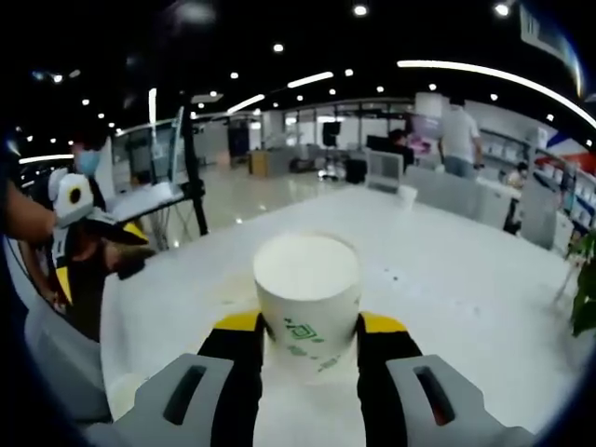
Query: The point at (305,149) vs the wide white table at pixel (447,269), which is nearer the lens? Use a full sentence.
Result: Comparing how far the point at (305,149) and the wide white table at pixel (447,269) are from the camera, the nearer is the wide white table at pixel (447,269).
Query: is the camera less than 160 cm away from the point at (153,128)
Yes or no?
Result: no
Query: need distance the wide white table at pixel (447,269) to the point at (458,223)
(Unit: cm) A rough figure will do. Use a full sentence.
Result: The 3D distance between the wide white table at pixel (447,269) and the point at (458,223) comes to 38 cm.
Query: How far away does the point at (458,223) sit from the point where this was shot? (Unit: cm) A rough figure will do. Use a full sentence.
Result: The distance between the lens and the point at (458,223) is 63 cm.
